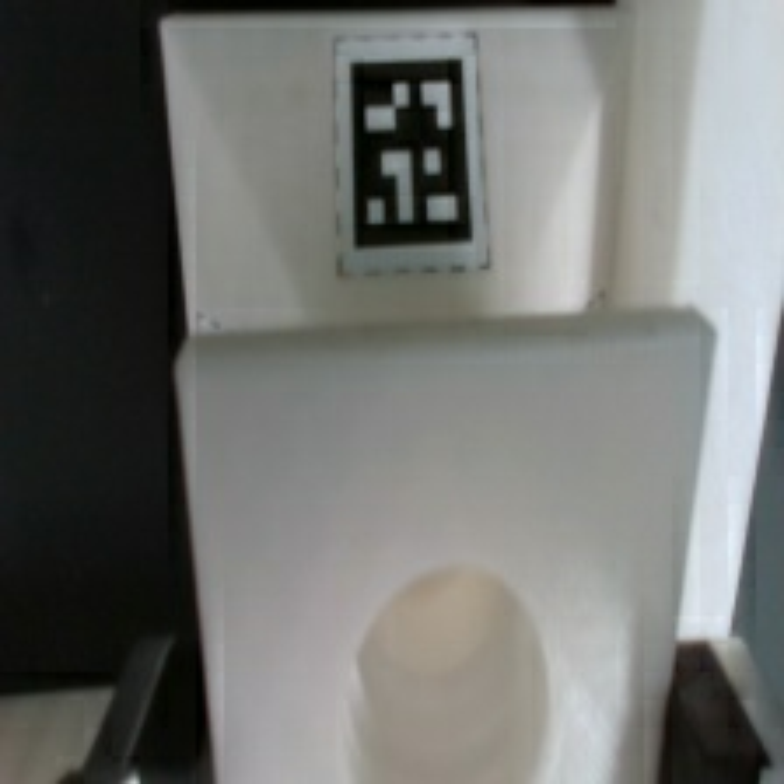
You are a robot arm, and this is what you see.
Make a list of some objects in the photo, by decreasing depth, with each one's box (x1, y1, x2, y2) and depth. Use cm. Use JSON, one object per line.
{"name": "white panel", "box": [609, 0, 784, 637], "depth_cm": 9.0}
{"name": "white panel", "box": [161, 10, 623, 332], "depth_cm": 7.9}

